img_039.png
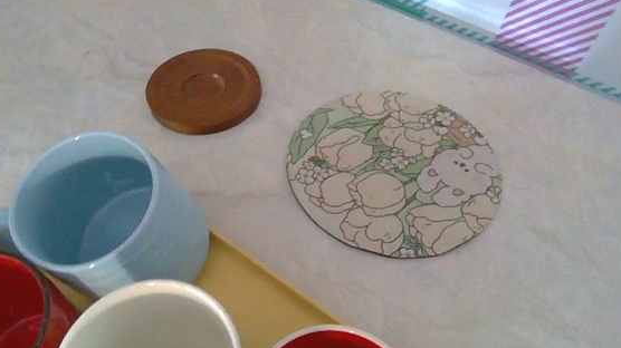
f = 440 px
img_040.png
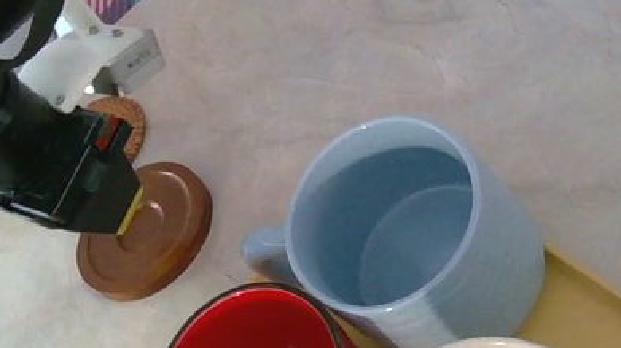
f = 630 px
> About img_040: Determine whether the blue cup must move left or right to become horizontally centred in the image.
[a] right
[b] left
b
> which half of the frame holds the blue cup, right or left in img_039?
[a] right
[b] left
b
